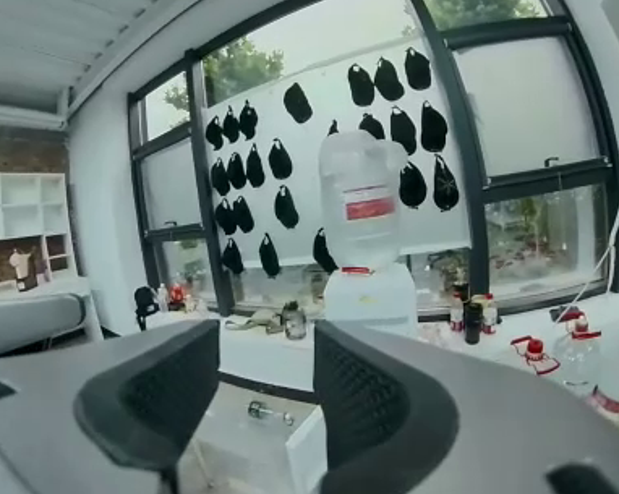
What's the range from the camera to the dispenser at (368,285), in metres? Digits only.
0.80
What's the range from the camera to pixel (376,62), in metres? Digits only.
1.15
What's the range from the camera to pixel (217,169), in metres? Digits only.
1.62
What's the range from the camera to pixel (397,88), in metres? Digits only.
1.15
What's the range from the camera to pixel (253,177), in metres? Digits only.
1.57
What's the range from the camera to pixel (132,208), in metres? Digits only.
1.92
